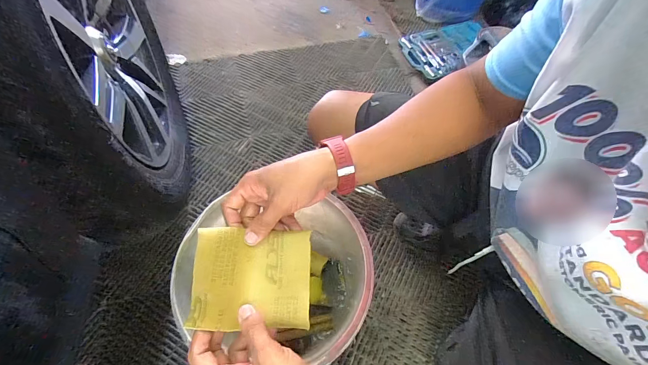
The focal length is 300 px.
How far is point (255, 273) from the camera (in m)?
0.31
